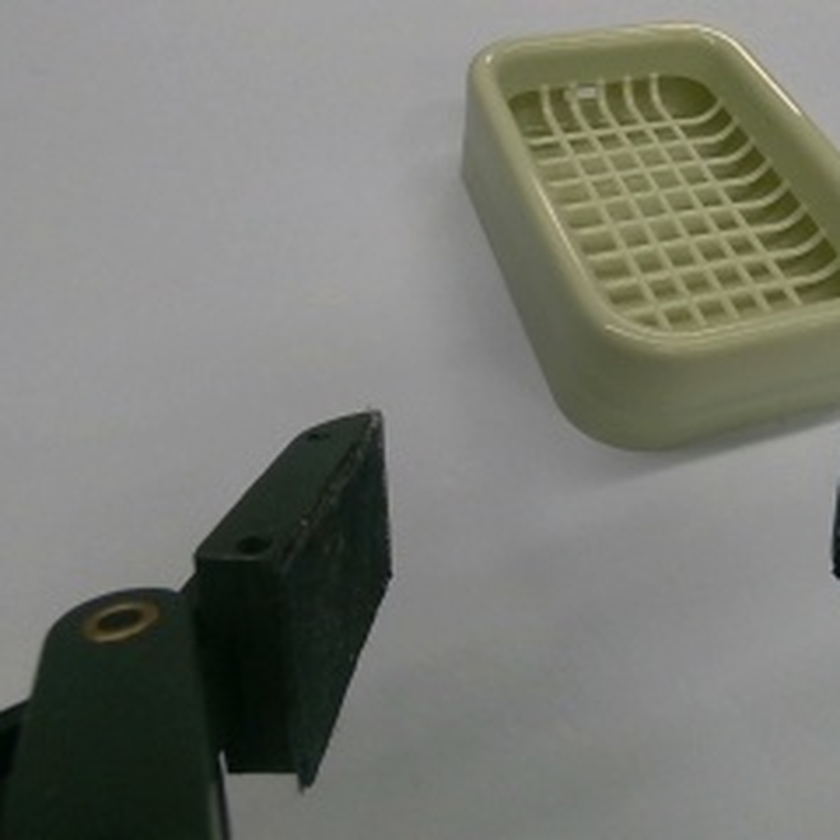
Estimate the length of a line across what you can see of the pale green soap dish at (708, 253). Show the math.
Actual size ≈ 9.1 cm
Edges: (508, 289), (839, 154)
Size in the image = √((839 - 508)² + (289 - 154)²) = 357 px
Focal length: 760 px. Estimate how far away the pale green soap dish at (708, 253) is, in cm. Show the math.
Depth = focal length · actual size / size in the image = 760 · 9.1 / 357 = 19.4 cm
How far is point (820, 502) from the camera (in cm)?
17.1
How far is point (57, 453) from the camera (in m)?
0.166
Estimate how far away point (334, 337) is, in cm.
19.0
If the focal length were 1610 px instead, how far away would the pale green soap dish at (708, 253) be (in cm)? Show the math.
Depth = focal length · actual size / size in the image = 1610 · 9.1 / 357 = 41.0 cm
